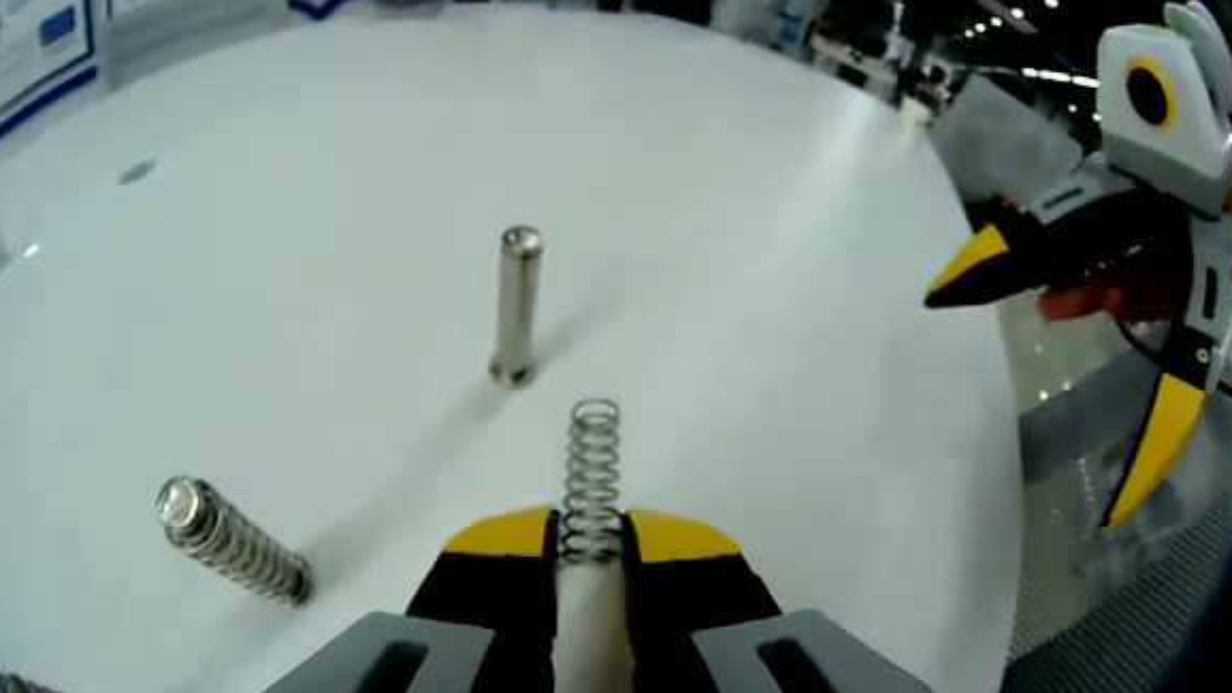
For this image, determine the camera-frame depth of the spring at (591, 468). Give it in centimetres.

roughly 13.6 centimetres

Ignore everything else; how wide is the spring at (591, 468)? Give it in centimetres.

roughly 1.7 centimetres

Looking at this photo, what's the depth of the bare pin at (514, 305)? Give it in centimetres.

roughly 13.2 centimetres

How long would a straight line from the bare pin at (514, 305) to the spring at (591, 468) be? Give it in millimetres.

roughly 56 millimetres

